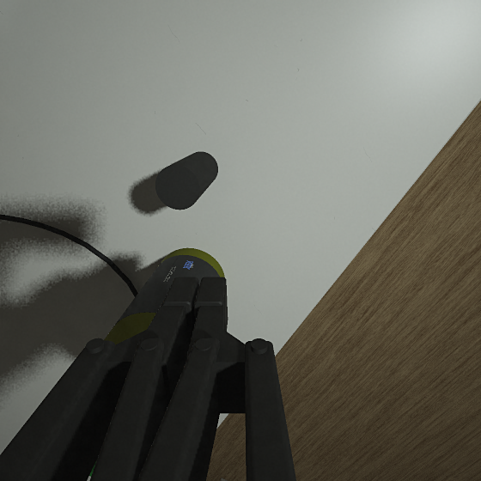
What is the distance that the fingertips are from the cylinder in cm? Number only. 8.1
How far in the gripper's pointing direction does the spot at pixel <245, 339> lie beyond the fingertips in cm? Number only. 14.1
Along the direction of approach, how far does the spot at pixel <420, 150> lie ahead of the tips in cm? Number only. 13.1
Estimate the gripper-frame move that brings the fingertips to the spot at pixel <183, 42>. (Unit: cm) left: 2.7, up: 11.9 and forward: 14.1
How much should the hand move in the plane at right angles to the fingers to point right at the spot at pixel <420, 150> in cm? right: 14.5 and up: 4.8
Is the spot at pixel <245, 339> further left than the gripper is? no
